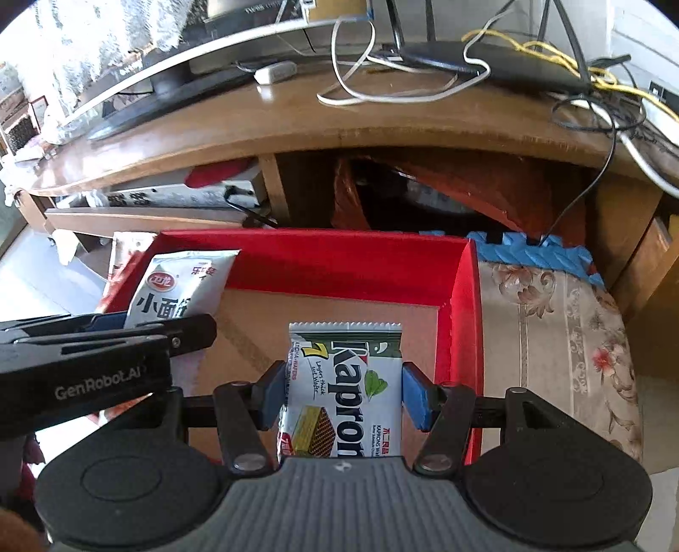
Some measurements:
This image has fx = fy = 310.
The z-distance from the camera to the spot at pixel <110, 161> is 30 cm.
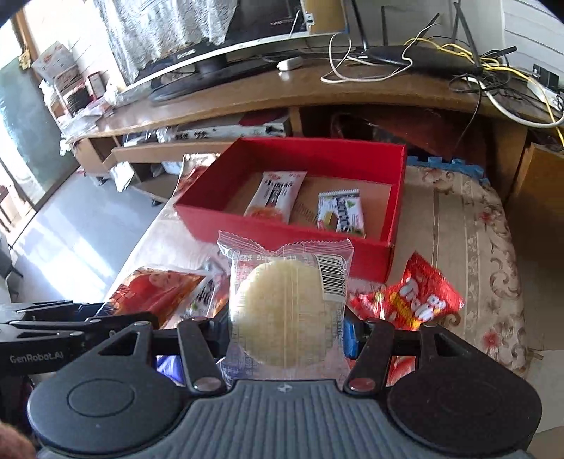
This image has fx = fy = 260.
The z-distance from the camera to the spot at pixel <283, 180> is 39 cm.
